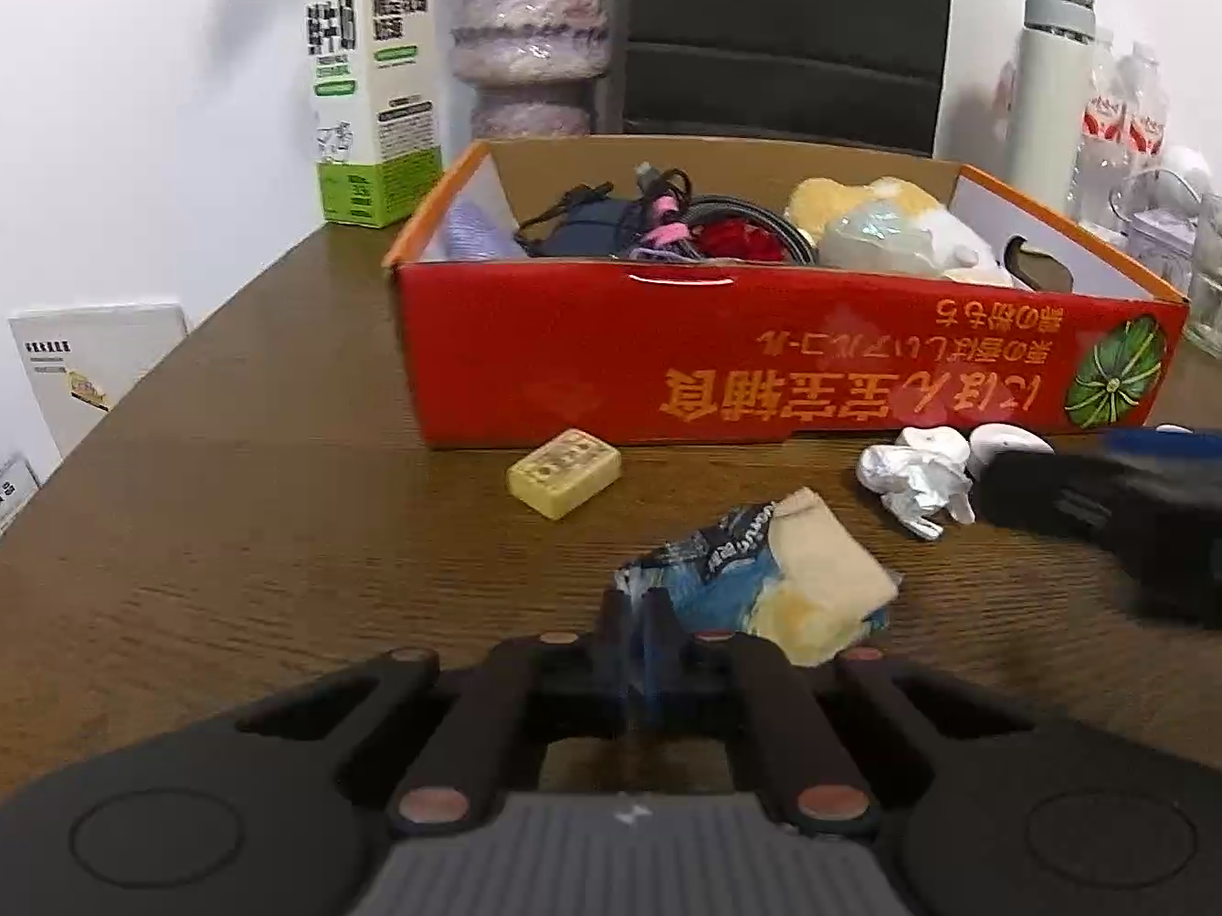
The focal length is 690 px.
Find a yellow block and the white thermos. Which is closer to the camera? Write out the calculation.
Yellow block: at (566, 470), depth ≈ 21.4 cm
White thermos: at (1049, 91), depth ≈ 41.3 cm
Depths: 21.4 < 41.3
Closer to the camera: yellow block
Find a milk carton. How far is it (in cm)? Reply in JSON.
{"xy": [373, 72], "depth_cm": 38.9}
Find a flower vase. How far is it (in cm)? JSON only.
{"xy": [530, 22], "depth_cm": 43.6}
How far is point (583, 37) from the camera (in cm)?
46.1
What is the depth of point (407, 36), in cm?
40.0
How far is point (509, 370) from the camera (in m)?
0.217
